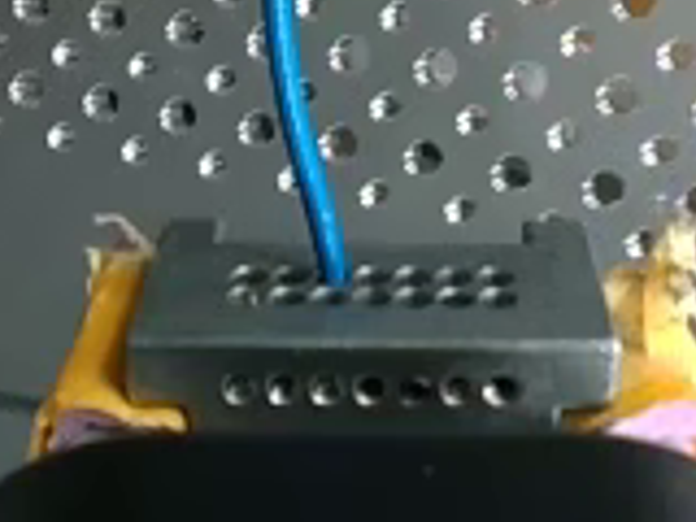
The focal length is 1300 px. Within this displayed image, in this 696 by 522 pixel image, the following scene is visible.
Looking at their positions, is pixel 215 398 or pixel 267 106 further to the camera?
pixel 267 106

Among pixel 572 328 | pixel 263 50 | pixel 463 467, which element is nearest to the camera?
pixel 463 467

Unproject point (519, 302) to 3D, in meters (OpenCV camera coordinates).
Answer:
(0.015, 0.004, 0.117)

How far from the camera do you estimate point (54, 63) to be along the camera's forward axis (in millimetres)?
311

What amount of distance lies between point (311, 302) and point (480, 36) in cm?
17.3

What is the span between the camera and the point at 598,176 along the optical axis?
0.278m

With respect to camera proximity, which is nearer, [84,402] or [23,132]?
[84,402]

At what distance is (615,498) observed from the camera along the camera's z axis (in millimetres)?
83

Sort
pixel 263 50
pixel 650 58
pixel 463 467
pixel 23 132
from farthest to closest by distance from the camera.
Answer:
pixel 23 132, pixel 263 50, pixel 650 58, pixel 463 467

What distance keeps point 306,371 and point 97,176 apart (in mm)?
210

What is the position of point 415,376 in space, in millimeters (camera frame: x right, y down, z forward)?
(6, 10, 113)

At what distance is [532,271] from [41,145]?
21.8 centimetres

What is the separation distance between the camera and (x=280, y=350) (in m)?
0.112

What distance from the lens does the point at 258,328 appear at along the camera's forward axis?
0.114 meters

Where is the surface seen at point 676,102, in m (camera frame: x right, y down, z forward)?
(0.068, -0.033, 0.268)

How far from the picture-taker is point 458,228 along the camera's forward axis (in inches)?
11.31

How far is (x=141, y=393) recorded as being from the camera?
0.117m

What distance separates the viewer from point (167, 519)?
0.269ft

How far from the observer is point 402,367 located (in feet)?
0.369

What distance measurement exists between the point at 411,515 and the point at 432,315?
0.035 m

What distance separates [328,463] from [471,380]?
0.097 ft

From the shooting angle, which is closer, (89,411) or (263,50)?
(89,411)
